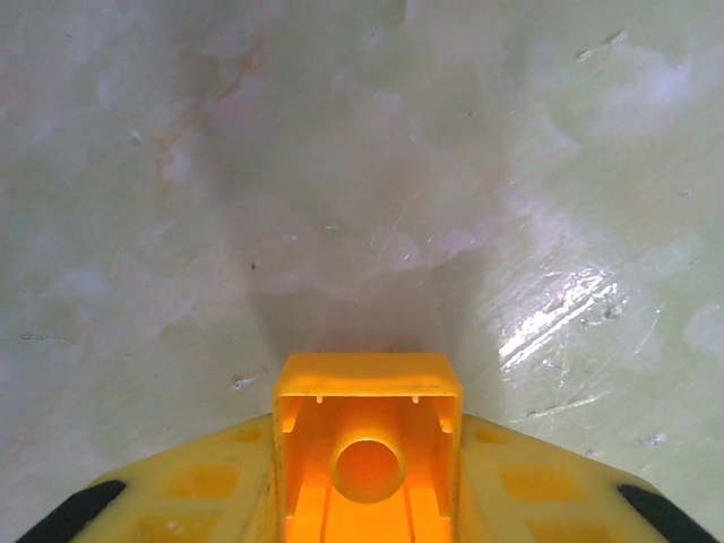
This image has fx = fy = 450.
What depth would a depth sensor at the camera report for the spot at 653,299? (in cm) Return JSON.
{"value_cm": 9.5}
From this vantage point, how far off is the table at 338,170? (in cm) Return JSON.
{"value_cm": 9.2}
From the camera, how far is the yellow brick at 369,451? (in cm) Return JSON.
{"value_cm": 7.8}
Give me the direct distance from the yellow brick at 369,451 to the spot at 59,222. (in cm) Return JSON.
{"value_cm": 7.9}
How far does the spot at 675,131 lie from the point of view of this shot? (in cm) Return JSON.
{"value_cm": 9.0}
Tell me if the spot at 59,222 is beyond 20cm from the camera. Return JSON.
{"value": false}
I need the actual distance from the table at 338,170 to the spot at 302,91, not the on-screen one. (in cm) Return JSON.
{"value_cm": 1.7}
